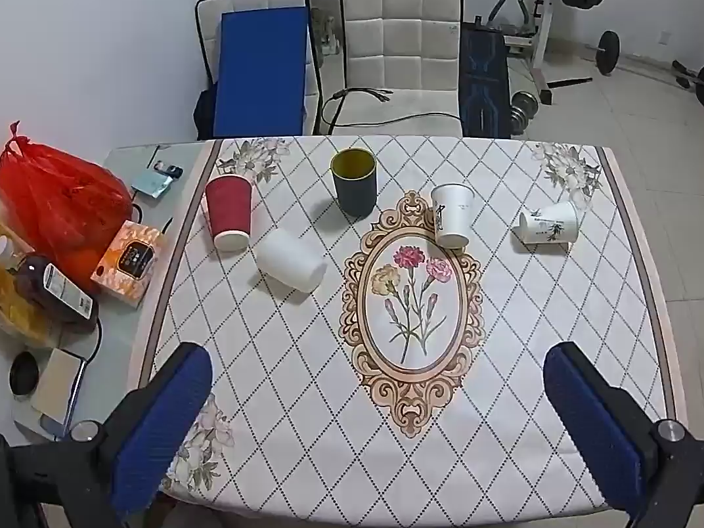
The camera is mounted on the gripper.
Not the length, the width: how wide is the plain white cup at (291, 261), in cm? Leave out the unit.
6.9
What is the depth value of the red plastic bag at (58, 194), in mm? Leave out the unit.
542
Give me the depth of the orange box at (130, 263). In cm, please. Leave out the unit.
58.8
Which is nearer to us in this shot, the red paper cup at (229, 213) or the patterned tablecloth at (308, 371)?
patterned tablecloth
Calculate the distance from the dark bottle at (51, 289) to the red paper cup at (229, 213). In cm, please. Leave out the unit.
32.9
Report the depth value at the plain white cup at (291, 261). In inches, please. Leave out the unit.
22.6
